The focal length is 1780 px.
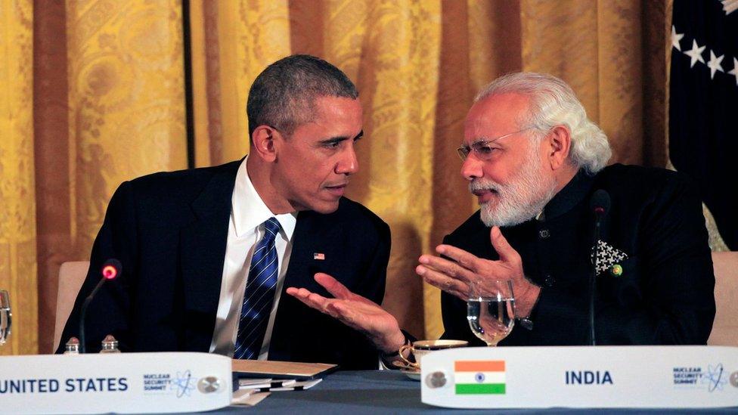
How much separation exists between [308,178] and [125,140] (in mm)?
1286

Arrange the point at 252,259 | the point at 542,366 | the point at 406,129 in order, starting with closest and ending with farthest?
the point at 542,366, the point at 252,259, the point at 406,129

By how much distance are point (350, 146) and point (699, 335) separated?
1448 mm

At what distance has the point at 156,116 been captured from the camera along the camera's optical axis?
687cm

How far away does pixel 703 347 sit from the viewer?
10.7ft

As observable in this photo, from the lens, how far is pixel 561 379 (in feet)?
10.7

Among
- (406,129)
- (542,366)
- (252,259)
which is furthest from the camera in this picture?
(406,129)

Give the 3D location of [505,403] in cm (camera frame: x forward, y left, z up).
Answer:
(329, -25, -36)

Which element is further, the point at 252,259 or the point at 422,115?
the point at 422,115

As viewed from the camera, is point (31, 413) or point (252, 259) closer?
point (31, 413)

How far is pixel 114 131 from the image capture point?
22.5ft

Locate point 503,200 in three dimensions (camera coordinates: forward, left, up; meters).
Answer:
(5.77, -0.44, 0.02)

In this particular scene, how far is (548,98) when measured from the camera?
5895 millimetres

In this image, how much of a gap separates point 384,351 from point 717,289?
4.02 ft

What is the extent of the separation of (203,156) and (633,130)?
67.4 inches

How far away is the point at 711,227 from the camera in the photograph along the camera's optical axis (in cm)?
633

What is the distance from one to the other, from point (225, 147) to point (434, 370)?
386 centimetres

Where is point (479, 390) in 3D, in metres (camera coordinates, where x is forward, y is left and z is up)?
(3.30, -0.21, -0.34)

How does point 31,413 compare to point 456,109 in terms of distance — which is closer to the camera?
point 31,413

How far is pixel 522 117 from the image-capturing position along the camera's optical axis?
5.83m

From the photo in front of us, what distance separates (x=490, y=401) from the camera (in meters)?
3.30

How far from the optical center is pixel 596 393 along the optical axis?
3.24 meters

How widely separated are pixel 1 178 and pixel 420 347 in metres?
3.00
